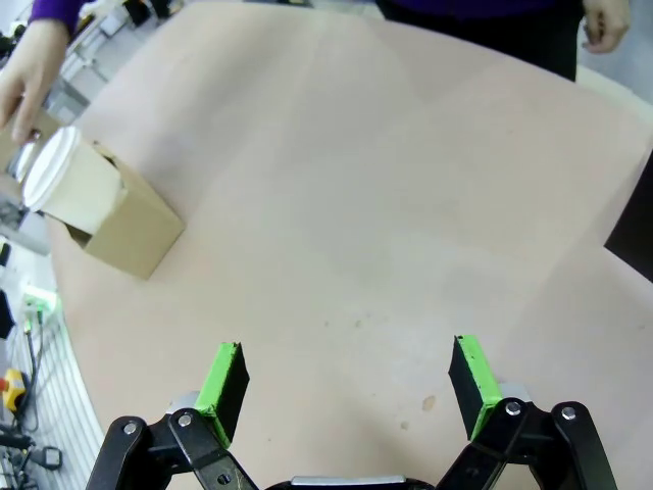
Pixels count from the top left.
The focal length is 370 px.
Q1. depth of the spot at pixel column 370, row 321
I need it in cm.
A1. Approximately 27.5 centimeters.

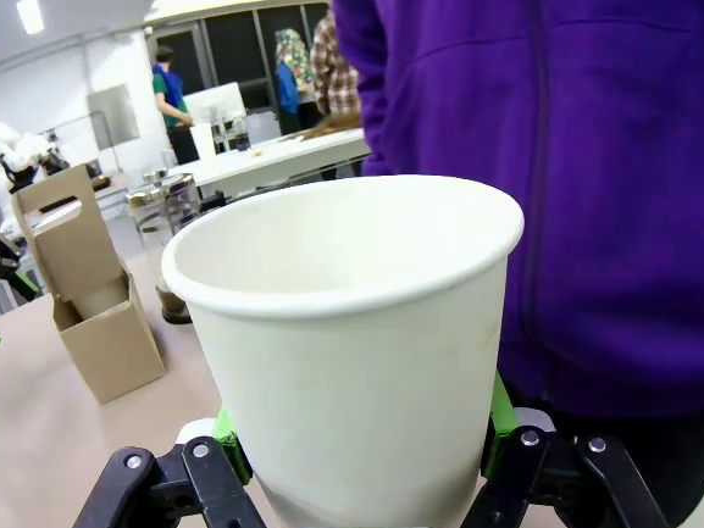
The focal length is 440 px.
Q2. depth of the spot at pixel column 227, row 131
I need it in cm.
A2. Approximately 471.0 centimeters.

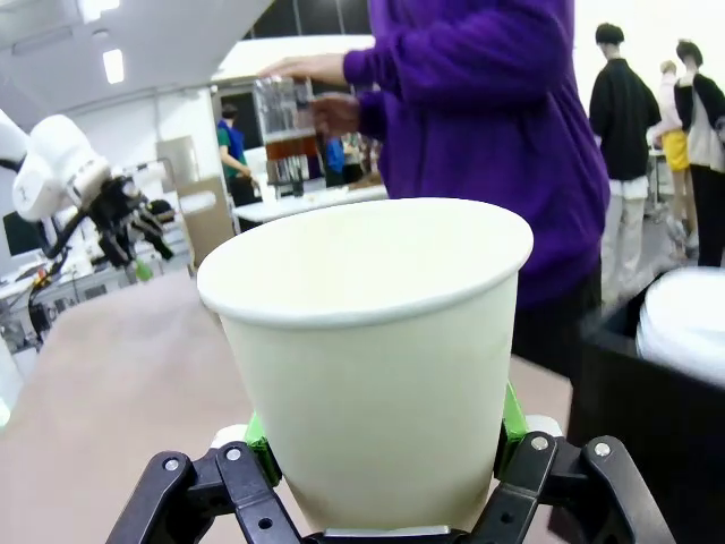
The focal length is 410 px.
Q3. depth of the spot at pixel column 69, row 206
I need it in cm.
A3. Approximately 60.1 centimeters.

